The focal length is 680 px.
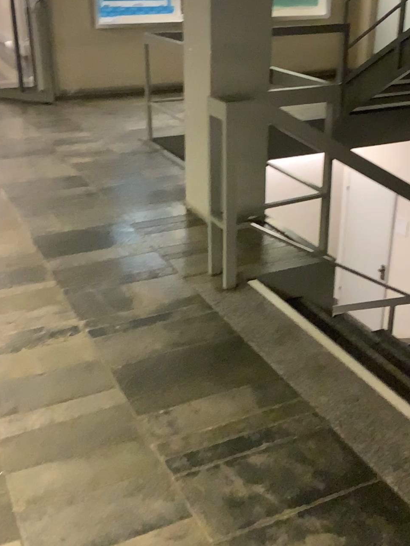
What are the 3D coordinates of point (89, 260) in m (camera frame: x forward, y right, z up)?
(3.61, -0.61, 0.07)

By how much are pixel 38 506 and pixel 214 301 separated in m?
1.39

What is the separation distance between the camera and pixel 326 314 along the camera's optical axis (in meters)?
3.52

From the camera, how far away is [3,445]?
2261 mm

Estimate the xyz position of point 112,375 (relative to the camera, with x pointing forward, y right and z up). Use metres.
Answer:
(2.64, -0.35, -0.39)

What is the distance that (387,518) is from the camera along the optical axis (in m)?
1.96

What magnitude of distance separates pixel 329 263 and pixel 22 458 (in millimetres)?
2001

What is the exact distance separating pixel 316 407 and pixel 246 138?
1.23 metres

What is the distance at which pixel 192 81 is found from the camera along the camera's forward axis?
3.70 meters

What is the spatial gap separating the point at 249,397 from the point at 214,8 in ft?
6.95

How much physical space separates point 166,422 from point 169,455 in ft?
0.53

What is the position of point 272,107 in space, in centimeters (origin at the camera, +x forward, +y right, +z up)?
(311, 31, 77)

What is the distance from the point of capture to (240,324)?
2.98 m

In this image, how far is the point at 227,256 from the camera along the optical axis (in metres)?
3.22

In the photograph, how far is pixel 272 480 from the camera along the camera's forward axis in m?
2.11

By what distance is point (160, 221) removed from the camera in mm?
4113

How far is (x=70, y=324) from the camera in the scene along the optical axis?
2998mm
